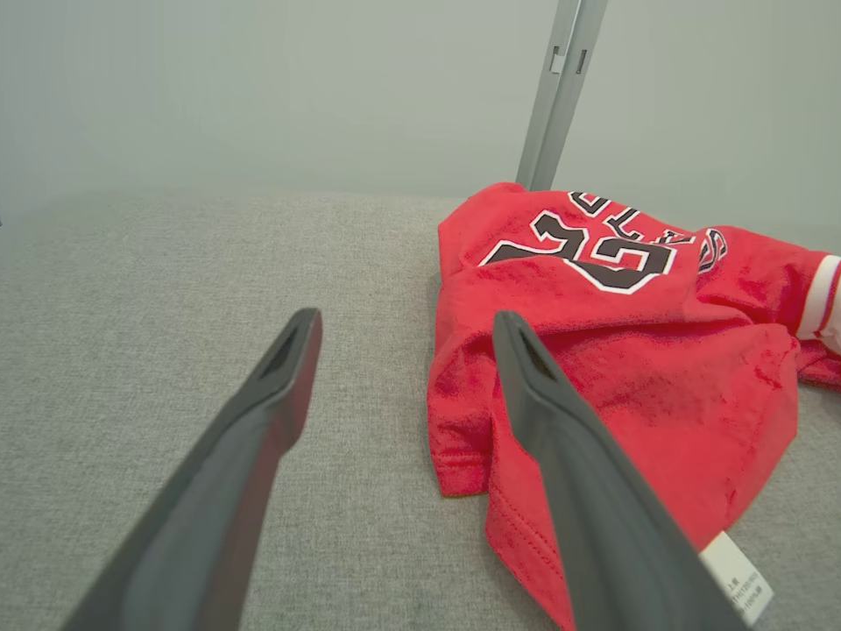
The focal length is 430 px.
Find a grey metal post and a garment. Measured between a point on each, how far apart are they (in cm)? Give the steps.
Grey metal post: pixel (549, 150), depth ≈ 74.7 cm
Garment: pixel (686, 318), depth ≈ 21.0 cm
Offset across the image ≈ 30.7 cm
Depth offset = 74.7 − 21.0 = 53.7 cm
Straight-line distance = √(offset across the image² + depth offset²) = √(30.7² + 53.7²) = 61.9 cm
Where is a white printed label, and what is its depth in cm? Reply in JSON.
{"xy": [748, 590], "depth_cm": 17.0}
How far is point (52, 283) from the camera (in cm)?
29.4
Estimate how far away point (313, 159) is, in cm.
73.8
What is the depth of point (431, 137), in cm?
72.1
